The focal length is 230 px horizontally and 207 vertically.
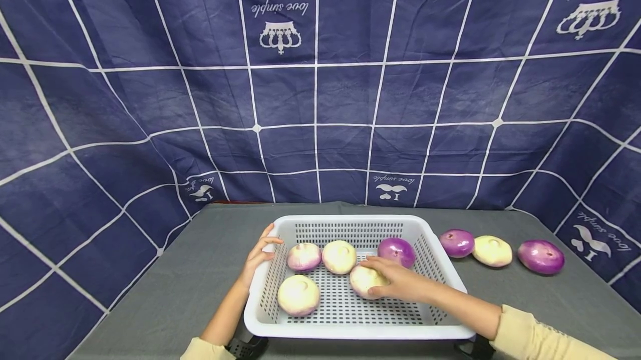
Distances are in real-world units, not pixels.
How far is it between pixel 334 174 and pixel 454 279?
0.426 m

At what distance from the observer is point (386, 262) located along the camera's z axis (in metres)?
0.428

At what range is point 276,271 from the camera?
0.461m

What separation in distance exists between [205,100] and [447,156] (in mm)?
640

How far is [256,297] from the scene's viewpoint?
1.213 ft

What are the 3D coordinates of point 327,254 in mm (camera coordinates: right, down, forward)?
(7, 176, 489)

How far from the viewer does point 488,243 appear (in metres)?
0.510

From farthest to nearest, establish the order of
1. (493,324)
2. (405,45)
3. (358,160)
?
(358,160) → (405,45) → (493,324)

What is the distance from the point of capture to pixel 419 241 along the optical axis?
507 millimetres

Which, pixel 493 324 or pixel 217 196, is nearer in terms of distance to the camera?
pixel 493 324

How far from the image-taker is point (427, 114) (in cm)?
56.0

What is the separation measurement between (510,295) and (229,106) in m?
0.758

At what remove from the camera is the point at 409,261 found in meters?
0.488

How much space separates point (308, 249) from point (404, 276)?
0.208 m

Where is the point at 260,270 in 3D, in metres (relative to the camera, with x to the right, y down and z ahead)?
(-0.115, 0.179, 0.410)

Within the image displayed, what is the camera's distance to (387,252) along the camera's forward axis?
0.499 metres

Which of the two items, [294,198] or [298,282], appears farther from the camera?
[294,198]

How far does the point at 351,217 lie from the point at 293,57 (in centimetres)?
42.6

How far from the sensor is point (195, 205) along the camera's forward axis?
713 millimetres

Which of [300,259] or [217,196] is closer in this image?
[300,259]

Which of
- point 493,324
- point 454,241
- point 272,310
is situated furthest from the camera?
point 454,241

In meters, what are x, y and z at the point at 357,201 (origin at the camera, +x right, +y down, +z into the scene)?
(0.109, 0.077, 0.761)

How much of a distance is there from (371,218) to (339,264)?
0.139m
